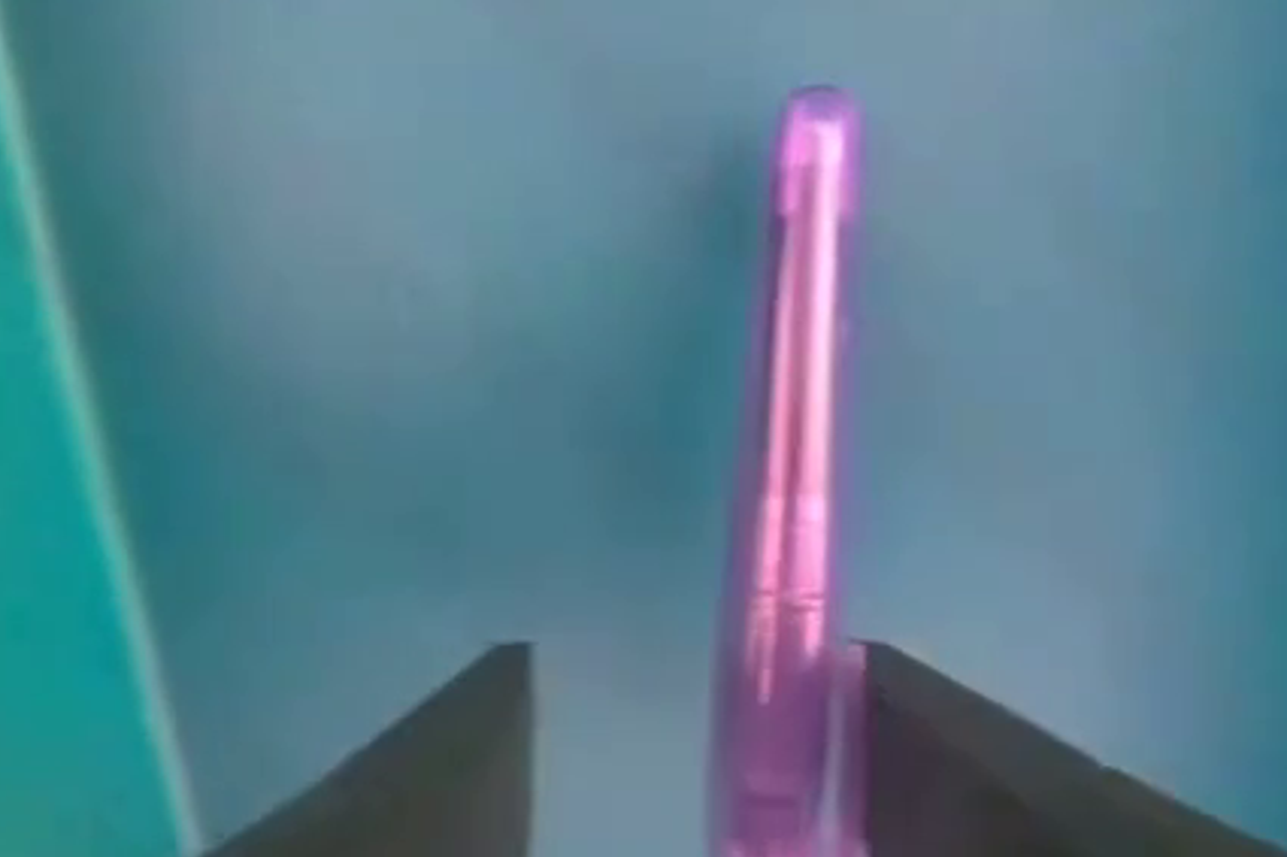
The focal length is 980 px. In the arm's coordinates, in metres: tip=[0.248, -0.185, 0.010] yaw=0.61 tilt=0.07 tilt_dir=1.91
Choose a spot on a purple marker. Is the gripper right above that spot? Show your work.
Purple marker: at (782, 813)
Where the gripper would land: (678, 607)
Gap right in the image ~ 0.008 m
Gap up in the image ~ -0.010 m
Image right, in the arm's axes = (cos(yaw), sin(yaw)) = (cos(0.61), sin(0.61)) = (0.820, 0.573)
Image up, in the arm's axes = (-sin(yaw), cos(yaw)) = (-0.573, 0.820)
Move = gap right * image right + gap up * image up = 0.008 * (0.820, 0.573) + (-0.010) * (-0.573, 0.820) = (0.012, -0.004) m
New position = tip + move = (0.248, -0.185) + (0.012, -0.004) = (0.260, -0.189) m
Length of the move = sqrt(0.012**2 + (-0.004)**2) = 0.013 m
Lined up (within 0.02 m)? 0.013 < 0.02, so yes
